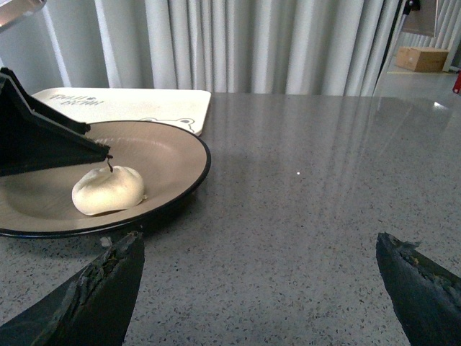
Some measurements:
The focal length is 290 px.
If an object sitting exactly at the photo's centre swapped places with the cream-white bun, which way would the cream-white bun move, right or left?
Right
Would turning the camera right swing it away from or toward the cream-white bun?
Away from
